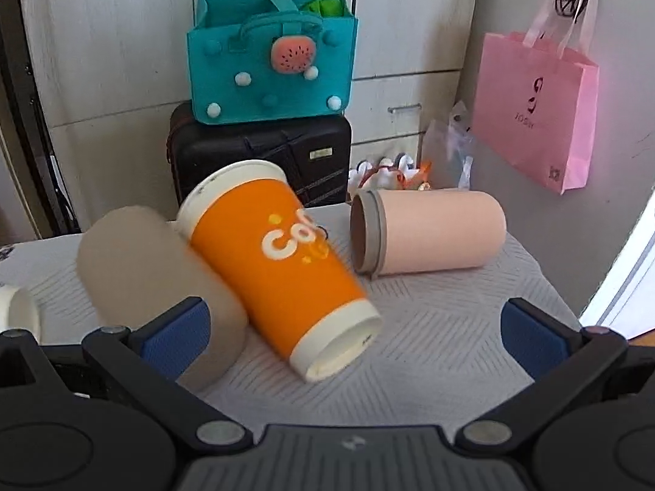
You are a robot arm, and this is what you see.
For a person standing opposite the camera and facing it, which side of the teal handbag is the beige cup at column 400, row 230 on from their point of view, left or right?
left
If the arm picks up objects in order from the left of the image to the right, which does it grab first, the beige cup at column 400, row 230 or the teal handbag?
the teal handbag
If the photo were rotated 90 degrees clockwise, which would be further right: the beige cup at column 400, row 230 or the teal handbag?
the teal handbag
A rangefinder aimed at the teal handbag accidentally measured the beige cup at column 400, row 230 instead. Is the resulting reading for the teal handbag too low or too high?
too low
